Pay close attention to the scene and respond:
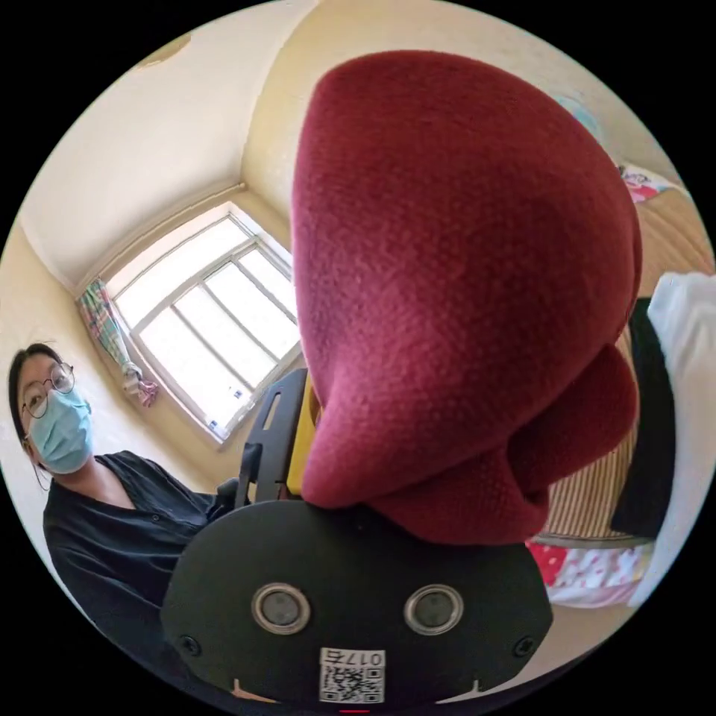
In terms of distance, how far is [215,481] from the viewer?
1.831 metres

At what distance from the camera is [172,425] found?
175.3cm
